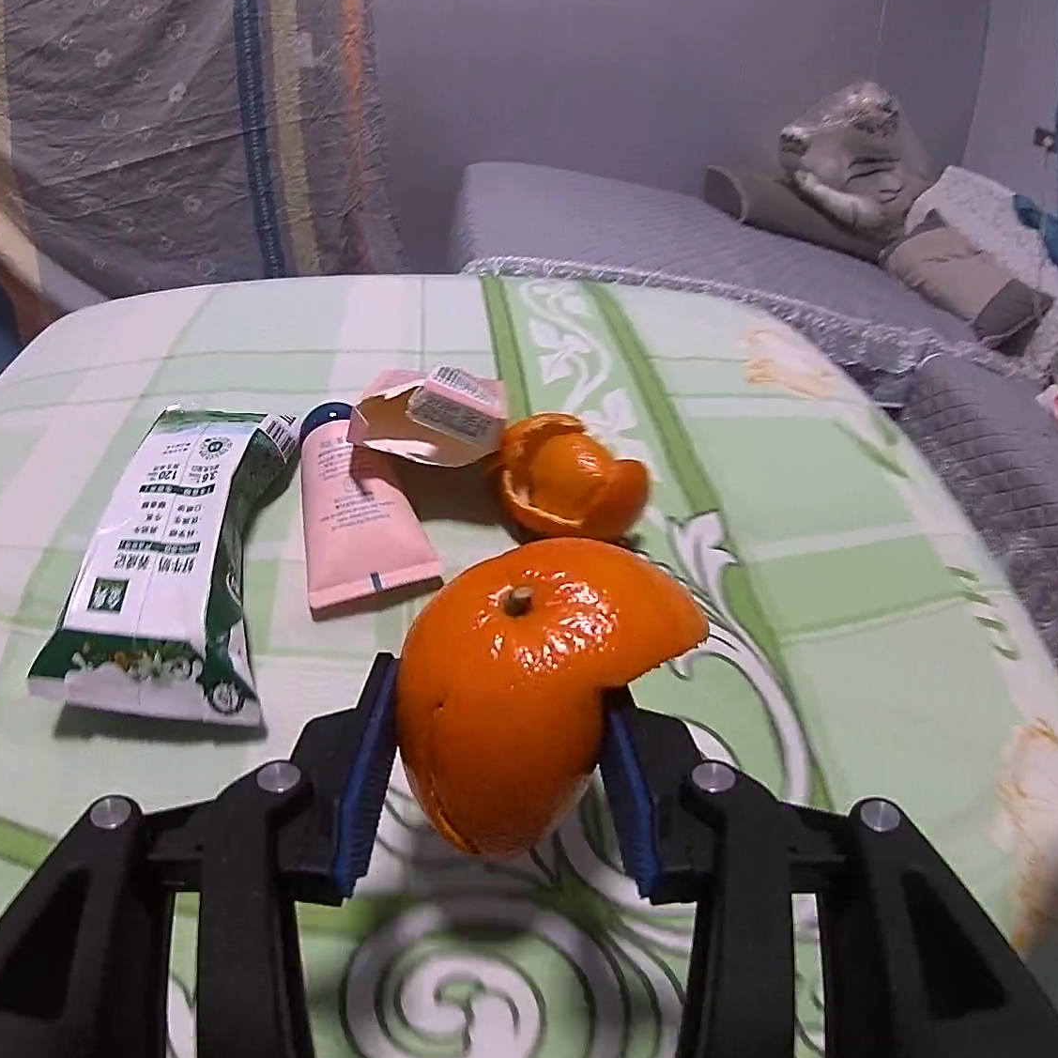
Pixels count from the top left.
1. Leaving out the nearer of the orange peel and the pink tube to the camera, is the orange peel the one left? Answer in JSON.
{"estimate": "no"}
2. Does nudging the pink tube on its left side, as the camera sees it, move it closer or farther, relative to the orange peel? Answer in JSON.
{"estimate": "closer"}
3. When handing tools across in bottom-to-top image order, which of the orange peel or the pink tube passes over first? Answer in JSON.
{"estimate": "the orange peel"}
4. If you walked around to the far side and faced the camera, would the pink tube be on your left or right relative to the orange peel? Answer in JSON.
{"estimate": "right"}
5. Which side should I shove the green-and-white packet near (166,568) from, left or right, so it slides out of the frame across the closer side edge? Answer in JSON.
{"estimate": "right"}
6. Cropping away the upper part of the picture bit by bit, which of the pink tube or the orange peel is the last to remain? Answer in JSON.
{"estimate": "the orange peel"}
